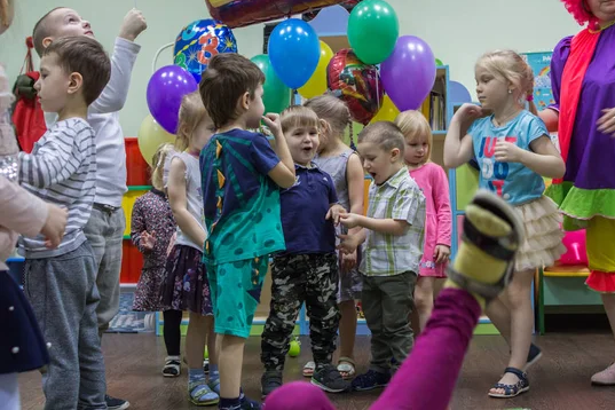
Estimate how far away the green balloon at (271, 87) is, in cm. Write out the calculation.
Edges: (264, 54), (280, 112)
Real size: about 31.7 cm
Apparent size = sqrt((280 - 264)^2 + (112 - 54)^2) = 60 px
Focal length: about 730 px
Depth = focal length * real size / apparent size = 730 * 31.7 / 60 = 385.7 cm
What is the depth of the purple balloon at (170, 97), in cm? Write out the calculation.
Edges: (183, 68), (157, 122)
Real size: about 28.1 cm
Apparent size = sqrt((183 - 157)^2 + (122 - 68)^2) = 60 px
Depth = focal length * real size / apparent size = 730 * 28.1 / 60 = 341.9 cm
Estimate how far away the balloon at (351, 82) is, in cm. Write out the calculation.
Edges: (333, 55), (379, 109)
Real size: about 34.5 cm
Apparent size = sqrt((379 - 333)^2 + (109 - 55)^2) = 71 px
Depth = focal length * real size / apparent size = 730 * 34.5 / 71 = 354.7 cm
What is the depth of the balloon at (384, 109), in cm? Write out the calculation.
Edges: (386, 94), (371, 122)
Real size: about 17.2 cm
Apparent size = sqrt((386 - 371)^2 + (122 - 94)^2) = 32 px
Depth = focal length * real size / apparent size = 730 * 17.2 / 32 = 392.4 cm
